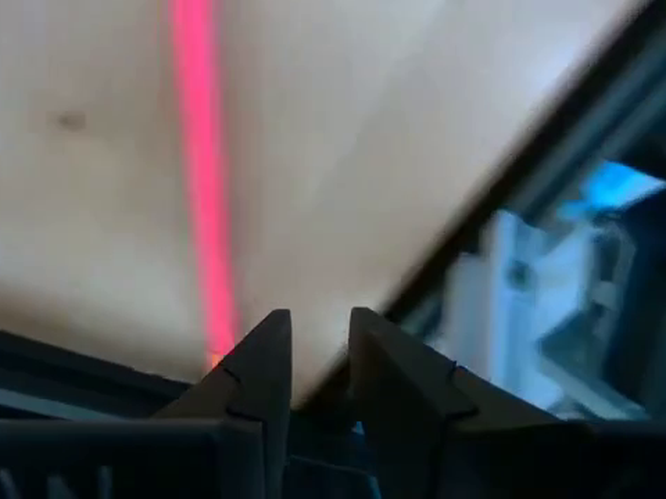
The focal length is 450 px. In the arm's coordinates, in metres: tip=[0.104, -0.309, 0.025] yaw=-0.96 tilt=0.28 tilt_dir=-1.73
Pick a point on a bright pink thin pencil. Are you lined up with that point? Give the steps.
Bright pink thin pencil: pixel (192, 33)
Going straight down, the gripper lands at: (280, 255)
Offset right in the image ≈ -0.021 m
Offset up in the image ≈ 0.064 m
Image right, in the arm's axes = (cos(yaw), sin(yaw)) = (cos(-0.96), sin(-0.96)) = (0.574, -0.819)
Image up, in the arm's axes = (-sin(yaw), cos(yaw)) = (0.819, 0.574)
Move = offset right · image right + offset up · image up = -0.021 · (0.574, -0.819) + 0.064 · (0.819, 0.574) = (0.040, 0.054) m
New position = tip + move = (0.104, -0.309) + (0.040, 0.054) = (0.144, -0.255) m
Length of the move = √(0.040² + 0.054²) = 0.067 m
Lined up (within 0.02 m)? 0.067 ≥ 0.02, so no
